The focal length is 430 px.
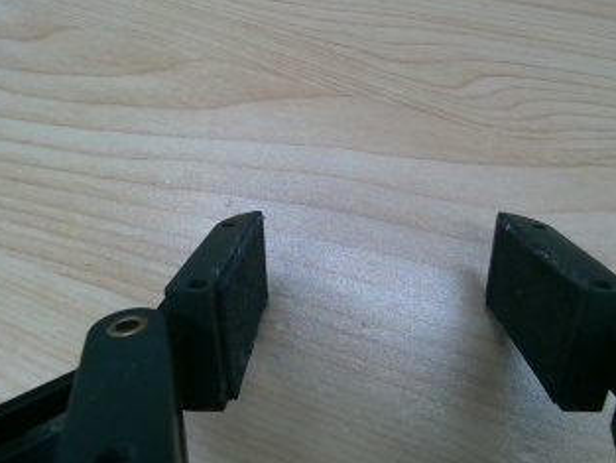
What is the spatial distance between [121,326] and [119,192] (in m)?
0.08

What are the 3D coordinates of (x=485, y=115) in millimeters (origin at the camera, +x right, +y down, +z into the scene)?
(59, -38, 137)

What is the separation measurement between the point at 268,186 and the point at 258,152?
13 millimetres

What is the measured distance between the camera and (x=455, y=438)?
0.310 ft

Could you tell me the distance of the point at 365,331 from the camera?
0.352 feet

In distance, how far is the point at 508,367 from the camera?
0.10 meters

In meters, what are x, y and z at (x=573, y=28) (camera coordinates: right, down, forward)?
(0.101, -0.077, 0.154)

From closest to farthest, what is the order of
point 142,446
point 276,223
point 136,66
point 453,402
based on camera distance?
1. point 142,446
2. point 453,402
3. point 276,223
4. point 136,66

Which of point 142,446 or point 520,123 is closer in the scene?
point 142,446

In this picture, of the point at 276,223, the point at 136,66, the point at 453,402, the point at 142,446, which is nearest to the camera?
the point at 142,446

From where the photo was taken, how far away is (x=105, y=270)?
0.394 feet

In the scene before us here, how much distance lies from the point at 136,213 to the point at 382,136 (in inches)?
3.06

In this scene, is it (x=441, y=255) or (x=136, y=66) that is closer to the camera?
(x=441, y=255)

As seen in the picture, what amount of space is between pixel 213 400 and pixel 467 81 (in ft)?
0.42

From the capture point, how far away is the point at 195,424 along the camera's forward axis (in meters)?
0.10

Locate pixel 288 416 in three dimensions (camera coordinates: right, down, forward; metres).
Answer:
(-0.004, 0.043, 0.100)

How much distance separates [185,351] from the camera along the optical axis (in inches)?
2.72

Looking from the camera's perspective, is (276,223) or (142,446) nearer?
(142,446)

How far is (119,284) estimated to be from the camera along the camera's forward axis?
118 mm

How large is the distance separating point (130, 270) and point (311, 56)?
3.75 inches

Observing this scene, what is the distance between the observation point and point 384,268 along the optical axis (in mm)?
115

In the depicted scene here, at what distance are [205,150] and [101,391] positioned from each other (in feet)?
0.31

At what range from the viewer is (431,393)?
0.10 m
